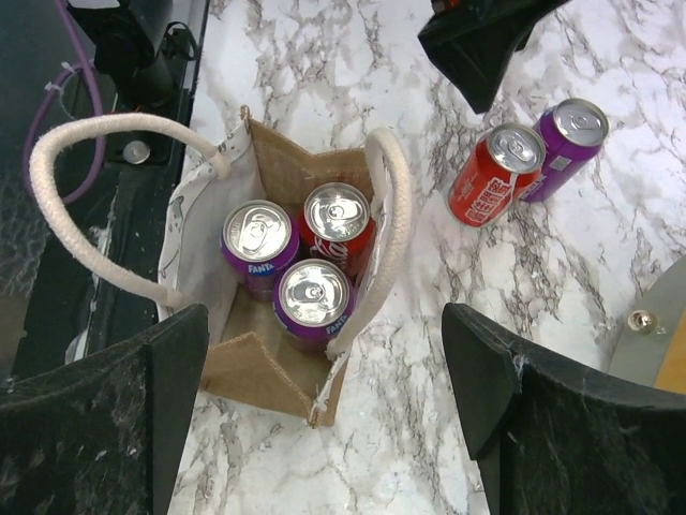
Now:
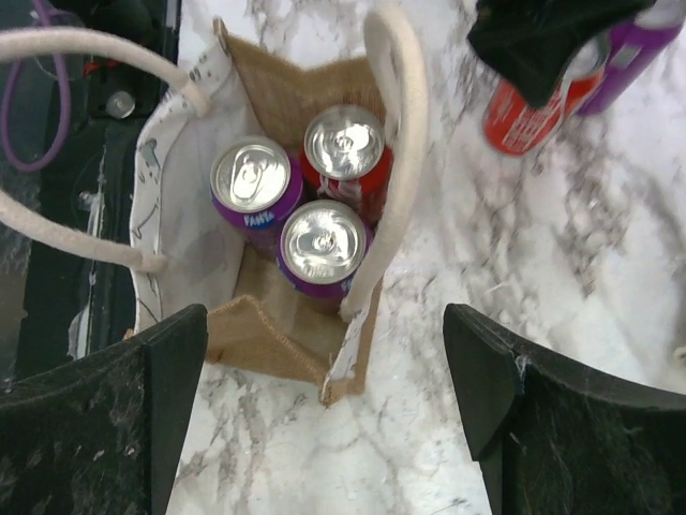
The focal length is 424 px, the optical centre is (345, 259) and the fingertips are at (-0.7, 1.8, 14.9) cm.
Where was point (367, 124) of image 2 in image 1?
[356, 199]
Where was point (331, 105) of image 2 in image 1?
[329, 181]
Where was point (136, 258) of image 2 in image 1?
[163, 294]
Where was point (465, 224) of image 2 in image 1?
[429, 283]
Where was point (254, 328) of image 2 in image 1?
[247, 361]
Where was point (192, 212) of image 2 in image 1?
[200, 256]
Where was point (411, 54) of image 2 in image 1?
[400, 163]
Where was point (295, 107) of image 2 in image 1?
[297, 178]
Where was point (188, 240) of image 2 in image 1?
[196, 280]
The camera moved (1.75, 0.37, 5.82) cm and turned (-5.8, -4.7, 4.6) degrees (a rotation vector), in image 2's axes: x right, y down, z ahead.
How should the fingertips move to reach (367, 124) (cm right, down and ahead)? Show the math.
Match in image 1: (356, 199)
Lens distortion: small
Without the rotation = (356, 199) rotated by (5.8, 4.7, -4.6) degrees = (385, 152)
Parallax in y = 152 - 124 = 28 px
Pixels from centre = 152 - 259 = -107 px
Depth = (focal length * move down - pixels from centre * move ahead) / parallax = (424 * 0.37 - (-107) * 5.82) / 28 = (156.88 - (-622.74)) / 28 = 779.62 / 28 = 27.8 cm
Right of the camera = (x - centre x) * depth / focal length = (367 - 345) * 27.8 / 424 = 1.4 cm
Down from the camera = (y - centre y) * depth / focal length = (124 - 259) * 27.8 / 424 = -8.9 cm
Offset = (right, down, depth) - fingertips = (1.4, -8.9, 27.8) - (-0.7, 1.8, 14.9) = (2.1, -10.7, 12.9) cm
Would the fingertips close on that exact spot? no
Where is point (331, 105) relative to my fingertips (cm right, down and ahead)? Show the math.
Match in image 1: (329, 181)
Lens distortion: small
Without the rotation = (329, 181) rotated by (5.8, 4.7, -4.6) degrees = (356, 136)
Parallax in y = 136 - 105 = 31 px
Pixels from centre = 136 - 259 = -123 px
Depth = (focal length * move down - pixels from centre * move ahead) / parallax = (424 * 0.37 - (-123) * 5.82) / 31 = (156.88 - (-715.86)) / 31 = 872.74 / 31 = 28.2 cm
Right of the camera = (x - centre x) * depth / focal length = (331 - 345) * 28.2 / 424 = -0.9 cm
Down from the camera = (y - centre y) * depth / focal length = (105 - 259) * 28.2 / 424 = -10.2 cm
Offset = (right, down, depth) - fingertips = (-0.9, -10.2, 28.2) - (-0.7, 1.8, 14.9) = (-0.2, -12.0, 13.3) cm
Would the fingertips close on that exact spot? no
